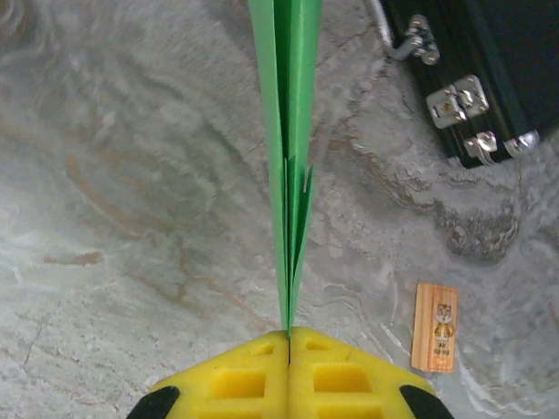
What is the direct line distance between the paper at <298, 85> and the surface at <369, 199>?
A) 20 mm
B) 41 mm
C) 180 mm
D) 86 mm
C
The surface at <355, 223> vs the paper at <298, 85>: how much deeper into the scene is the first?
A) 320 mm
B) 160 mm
B
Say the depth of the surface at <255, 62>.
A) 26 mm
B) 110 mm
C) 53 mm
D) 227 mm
D
